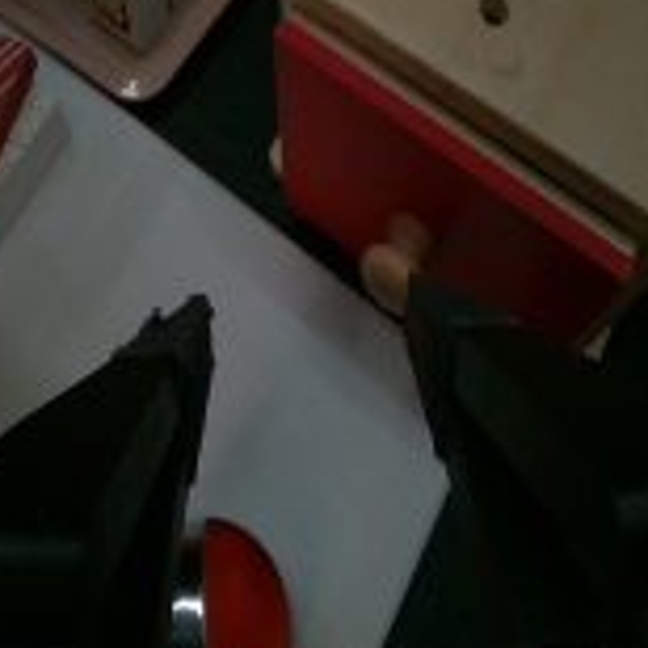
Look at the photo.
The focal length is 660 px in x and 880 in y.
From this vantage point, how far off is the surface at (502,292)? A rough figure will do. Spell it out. Nine inches
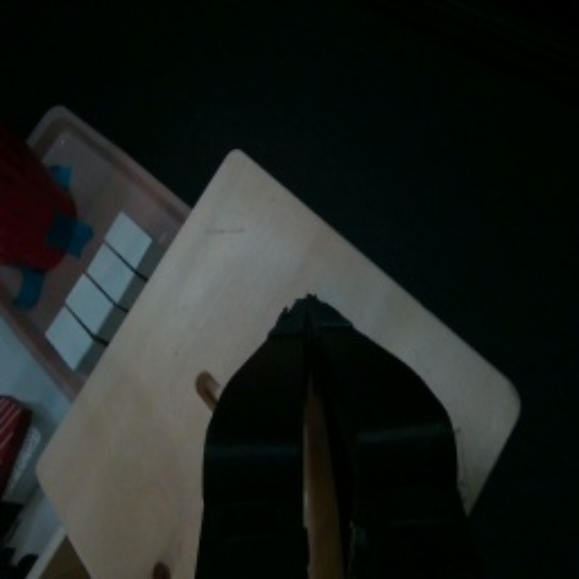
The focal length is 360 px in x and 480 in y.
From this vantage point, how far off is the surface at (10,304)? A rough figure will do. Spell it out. Eleven inches
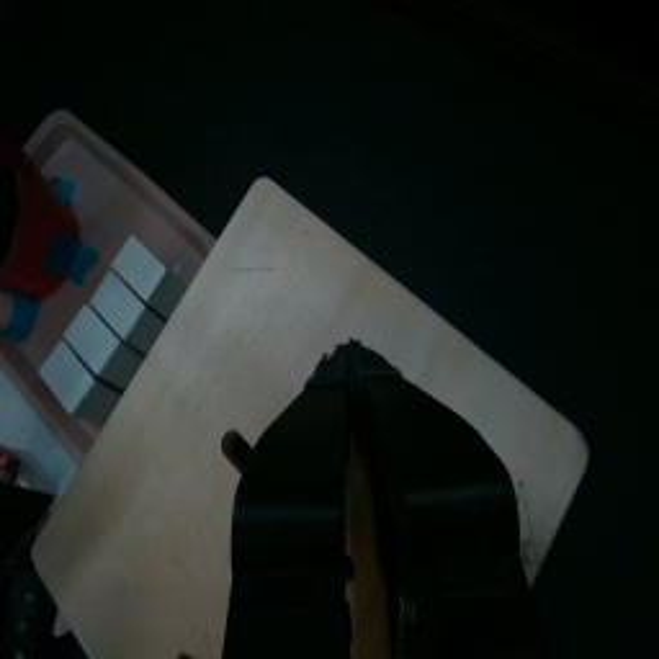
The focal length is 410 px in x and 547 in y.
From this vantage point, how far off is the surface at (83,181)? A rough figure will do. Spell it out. Thirteen inches
